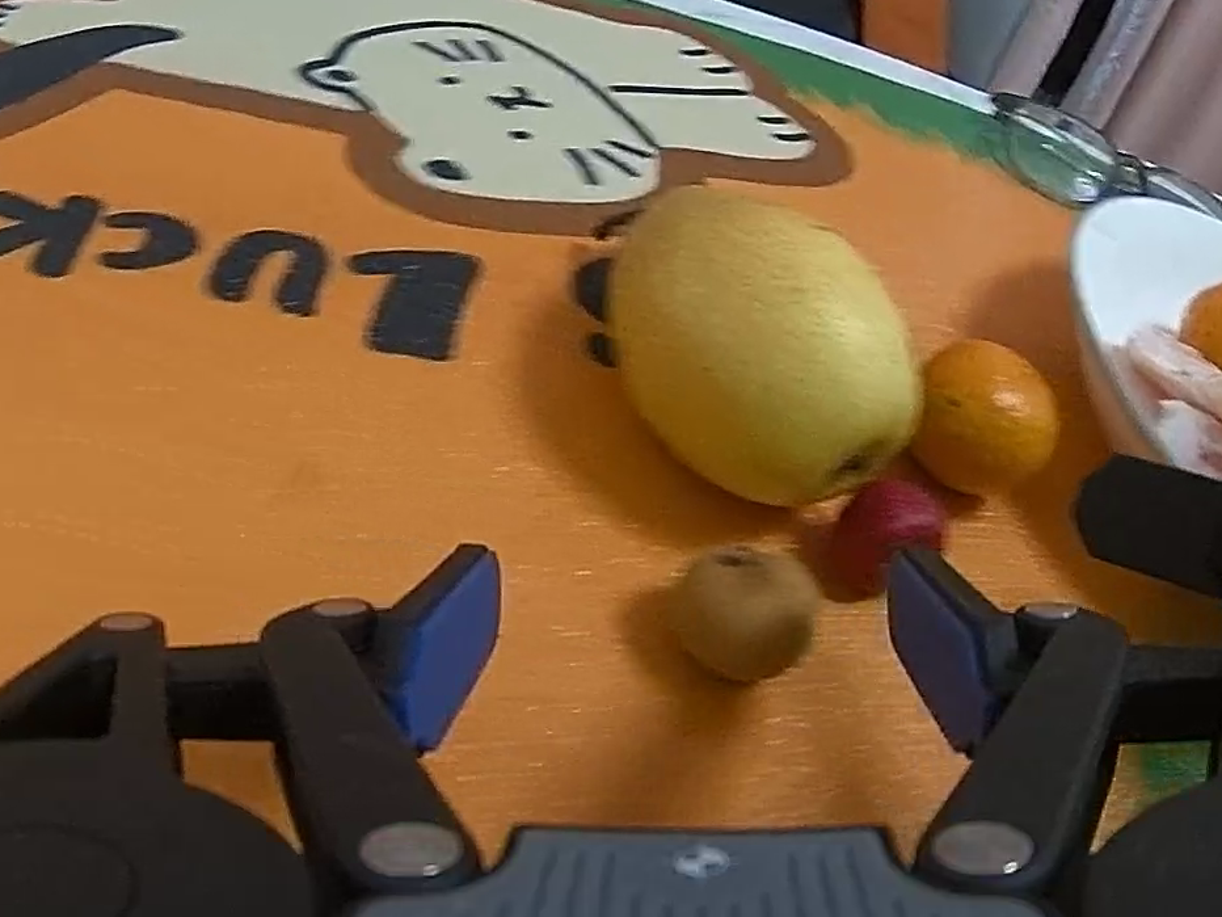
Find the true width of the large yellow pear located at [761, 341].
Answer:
0.075 meters.
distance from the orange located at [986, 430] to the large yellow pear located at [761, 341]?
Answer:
0.072 meters.
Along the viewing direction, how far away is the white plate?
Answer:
0.321 meters.
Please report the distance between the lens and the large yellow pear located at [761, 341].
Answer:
0.188 meters.
